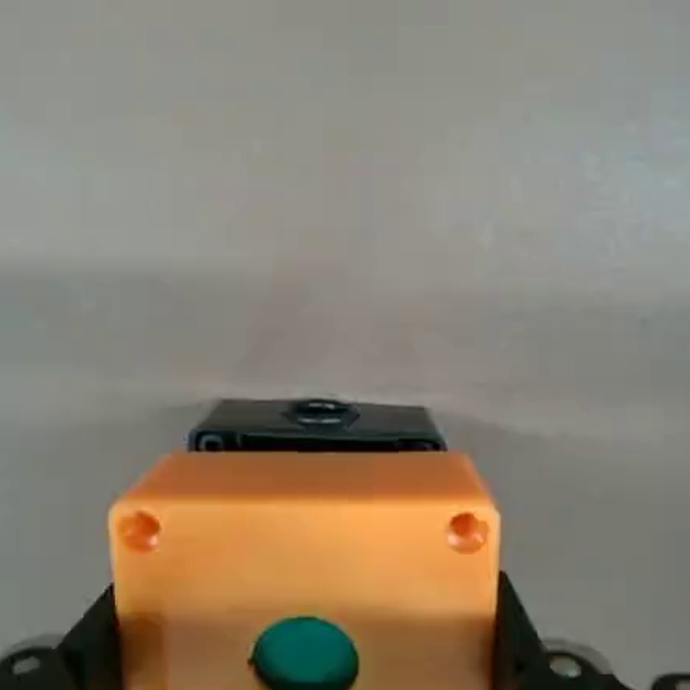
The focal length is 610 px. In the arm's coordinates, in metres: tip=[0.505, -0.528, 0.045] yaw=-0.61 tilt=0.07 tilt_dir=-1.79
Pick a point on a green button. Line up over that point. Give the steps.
Green button: pixel (307, 659)
Going straight down, the gripper lands at: (318, 585)
Offset right in the image ≈ -0.001 m
Offset up in the image ≈ 0.004 m
Image right, in the arm's axes = (cos(yaw), sin(yaw)) = (cos(-0.61), sin(-0.61)) = (0.820, -0.573)
Image up, in the arm's axes = (-sin(yaw), cos(yaw)) = (0.573, 0.820)
Move = offset right × image right + offset up × image up = -0.001 × (0.820, -0.573) + 0.004 × (0.573, 0.820) = (0.001, 0.004) m
Target = tip + move = (0.505, -0.528) + (0.001, 0.004) = (0.506, -0.524) m
Distance to move = √(0.001² + 0.004²) = 0.004 m
Lined up to begin with (within 0.02 m)? 0.004 < 0.02, so yes
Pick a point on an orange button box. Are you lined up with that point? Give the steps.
Orange button box: pixel (301, 552)
Going straight down, the gripper lands at: (318, 585)
Offset right in the image ≈ -0.002 m
Offset up in the image ≈ 0.027 m
Image right, in the arm's axes = (cos(yaw), sin(yaw)) = (cos(-0.61), sin(-0.61)) = (0.820, -0.573)
Image up, in the arm's axes = (-sin(yaw), cos(yaw)) = (0.573, 0.820)
Move = offset right × image right + offset up × image up = -0.002 × (0.820, -0.573) + 0.027 × (0.573, 0.820) = (0.014, 0.023) m
Target = tip + move = (0.505, -0.528) + (0.014, 0.023) = (0.519, -0.505) m
Distance to move = √(0.014² + 0.023²) = 0.027 m
Lined up (within 0.02 m)? 0.027 ≥ 0.02, so no
